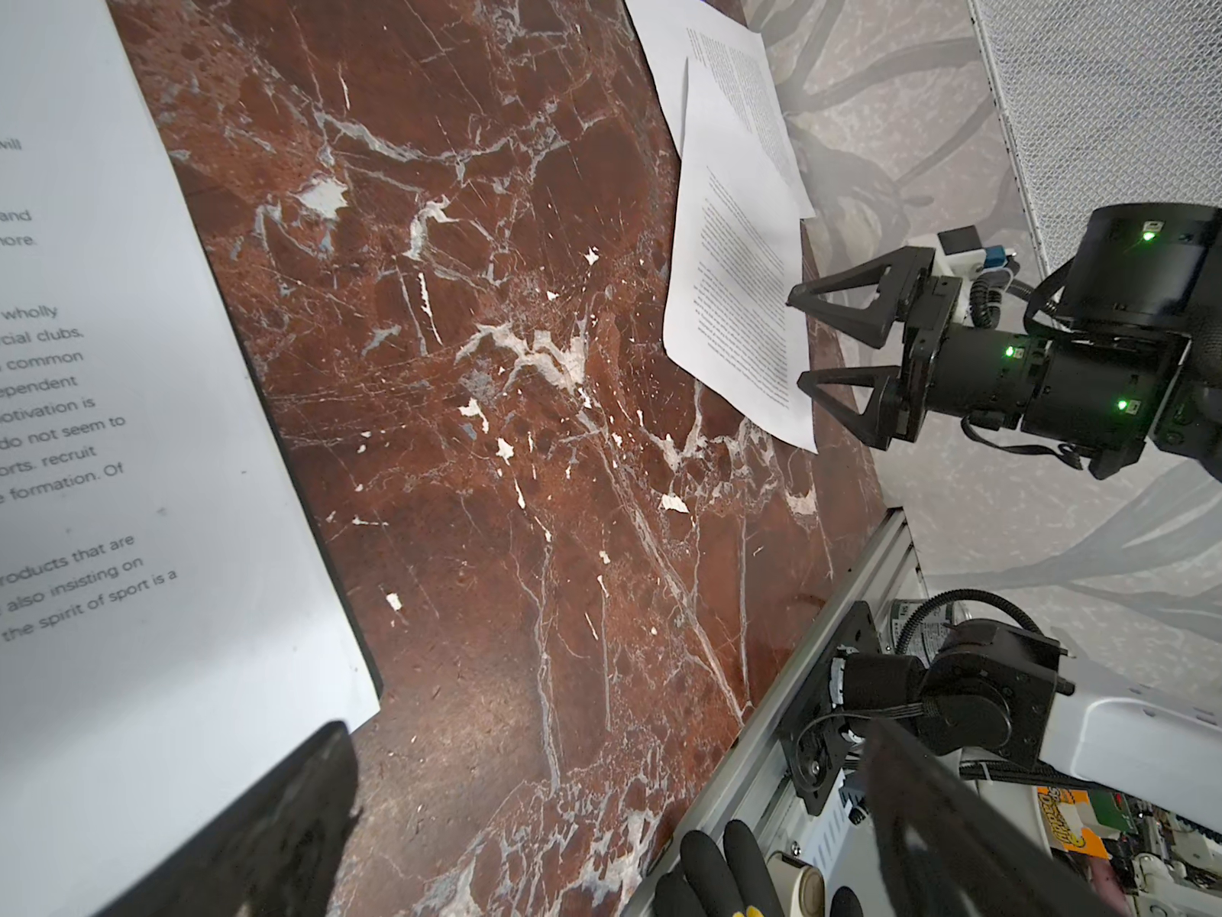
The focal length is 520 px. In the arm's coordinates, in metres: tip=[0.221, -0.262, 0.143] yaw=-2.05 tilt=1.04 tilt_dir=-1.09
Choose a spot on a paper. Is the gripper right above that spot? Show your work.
Paper: at (735, 335)
Going straight down, the gripper lands at: (346, 699)
Gap right in the image ≈ 0.281 m
Gap up in the image ≈ 0.247 m
Image right, in the arm's axes = (cos(yaw), sin(yaw)) = (cos(-2.05), sin(-2.05)) = (-0.461, -0.887)
Image up, in the arm's axes = (-sin(yaw), cos(yaw)) = (0.887, -0.461)
Move = gap right × image right + gap up × image up = 0.281 × (-0.461, -0.887) + 0.247 × (0.887, -0.461) = (0.090, -0.363) m
Goal = tip + move = (0.221, -0.262) + (0.090, -0.363) = (0.311, -0.625) m
Length of the move = √(0.090² + (-0.363)²) = 0.374 m
Lined up (within 0.02 m)? 0.374 ≥ 0.02, so no
